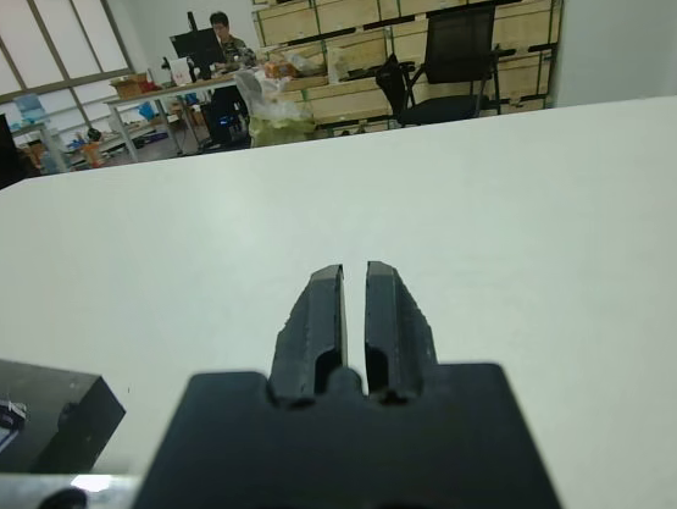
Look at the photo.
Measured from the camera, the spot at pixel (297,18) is 106.0 inches away.
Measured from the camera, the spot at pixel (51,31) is 166.3 inches away.
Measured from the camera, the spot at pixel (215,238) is 13.4 inches away.
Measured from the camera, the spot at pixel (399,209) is 12.5 inches away.
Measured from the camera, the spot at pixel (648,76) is 74.4 inches away.
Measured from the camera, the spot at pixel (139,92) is 131.4 inches away.
